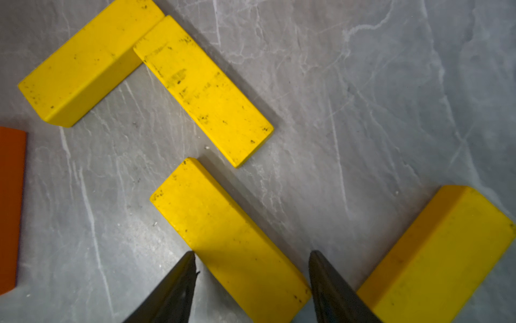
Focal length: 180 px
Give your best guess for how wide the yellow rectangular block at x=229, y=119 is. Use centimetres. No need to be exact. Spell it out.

Three centimetres.

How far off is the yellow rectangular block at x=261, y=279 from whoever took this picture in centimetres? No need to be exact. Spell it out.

Nine centimetres.

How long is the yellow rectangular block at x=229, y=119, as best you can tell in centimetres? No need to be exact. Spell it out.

Nine centimetres.

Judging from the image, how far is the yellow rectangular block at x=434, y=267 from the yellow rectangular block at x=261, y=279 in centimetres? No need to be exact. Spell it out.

Eight centimetres.

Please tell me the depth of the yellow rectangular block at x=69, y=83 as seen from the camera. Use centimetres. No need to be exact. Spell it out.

Ten centimetres.

